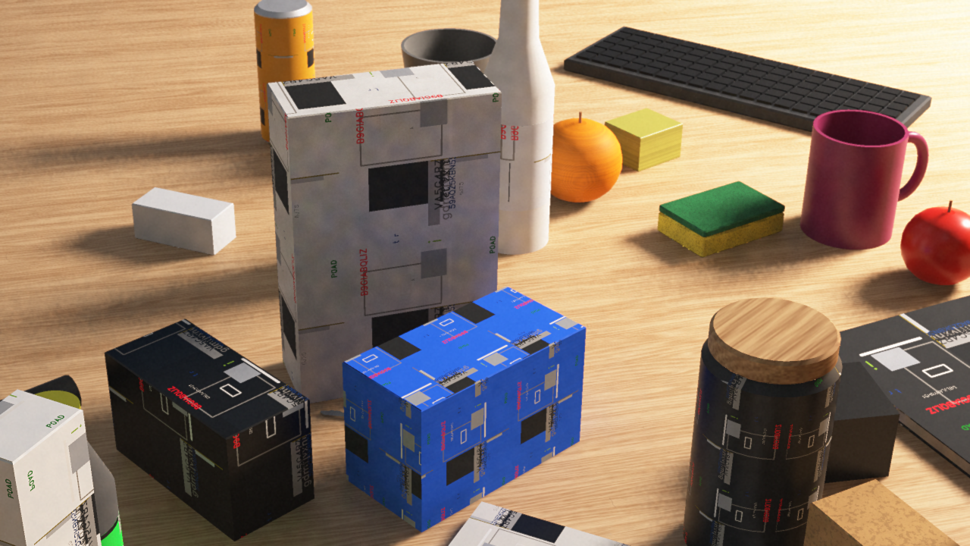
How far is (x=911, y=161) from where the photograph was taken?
1409 mm

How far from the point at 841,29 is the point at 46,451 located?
4.197ft

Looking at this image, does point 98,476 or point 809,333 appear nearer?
point 98,476

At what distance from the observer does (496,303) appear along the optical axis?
3.227ft

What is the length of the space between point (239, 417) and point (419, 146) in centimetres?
21.5

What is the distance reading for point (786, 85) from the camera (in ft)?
5.015

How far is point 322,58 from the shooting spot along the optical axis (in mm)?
1620

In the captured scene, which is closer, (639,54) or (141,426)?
(141,426)

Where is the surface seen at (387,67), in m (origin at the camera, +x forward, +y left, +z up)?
(1.599, 0.104, 0.219)

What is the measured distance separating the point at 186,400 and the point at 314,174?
16.6cm

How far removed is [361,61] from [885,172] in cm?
62.4

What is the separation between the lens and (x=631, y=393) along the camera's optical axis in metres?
1.057

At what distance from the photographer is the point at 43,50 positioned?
5.341ft

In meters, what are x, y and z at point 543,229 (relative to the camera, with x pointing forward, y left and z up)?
(1.239, -0.049, 0.036)

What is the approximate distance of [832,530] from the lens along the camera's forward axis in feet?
2.724

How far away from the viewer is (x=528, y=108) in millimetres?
1173

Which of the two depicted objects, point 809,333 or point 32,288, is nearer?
point 809,333

